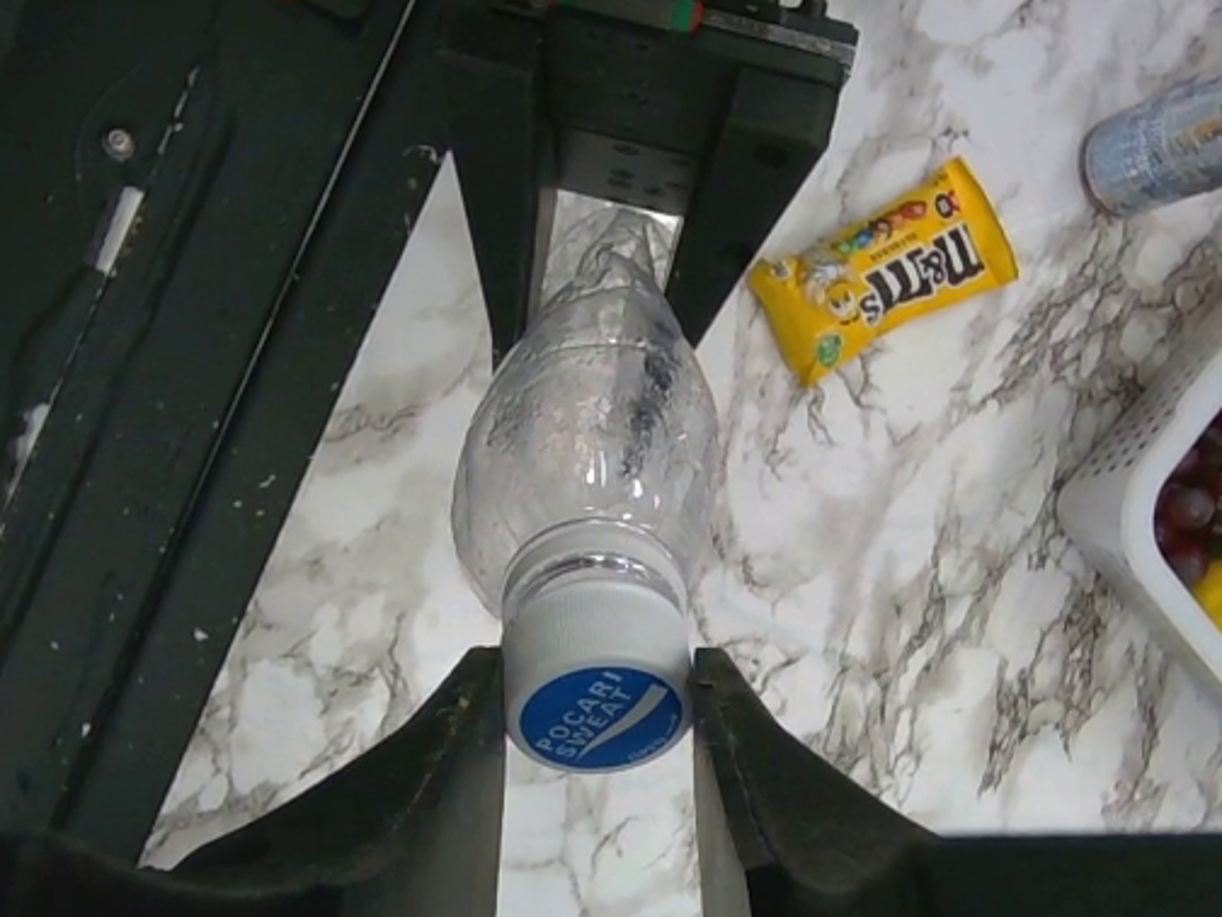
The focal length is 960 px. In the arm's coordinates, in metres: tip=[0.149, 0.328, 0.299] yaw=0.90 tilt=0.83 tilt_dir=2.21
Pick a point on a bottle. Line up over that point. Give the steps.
Bottle: at (583, 486)
Going straight down, the gripper lands at: (602, 671)
Gap right in the picture ≈ 0.004 m
Gap up in the picture ≈ 0.029 m
Picture right, in the arm's axes = (cos(yaw), sin(yaw)) = (cos(0.90), sin(0.90)) = (0.622, 0.783)
Picture up, in the arm's axes = (-sin(yaw), cos(yaw)) = (-0.783, 0.622)
Move = gap right · picture right + gap up · picture up = 0.004 · (0.622, 0.783) + 0.029 · (-0.783, 0.622) = (-0.020, 0.021) m
New position = tip + move = (0.149, 0.328) + (-0.020, 0.021) = (0.129, 0.349) m
Distance to move = √((-0.020)² + 0.021²) = 0.029 m
Lined up before moving (within 0.02 m)? 0.029 ≥ 0.02, so no
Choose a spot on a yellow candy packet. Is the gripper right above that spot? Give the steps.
Yellow candy packet: at (934, 248)
Going straight down, the gripper lands at: (602, 671)
Gap right in the picture ≈ 0.226 m
Gap up in the picture ≈ 0.136 m
Picture right, in the arm's axes = (cos(yaw), sin(yaw)) = (cos(0.90), sin(0.90)) = (0.622, 0.783)
Picture up, in the arm's axes = (-sin(yaw), cos(yaw)) = (-0.783, 0.622)
Move = gap right · picture right + gap up · picture up = 0.226 · (0.622, 0.783) + 0.136 · (-0.783, 0.622) = (0.034, 0.262) m
New position = tip + move = (0.149, 0.328) + (0.034, 0.262) = (0.183, 0.590) m
Distance to move = √(0.034² + 0.262²) = 0.264 m
Lined up (within 0.02 m)? 0.264 ≥ 0.02, so no
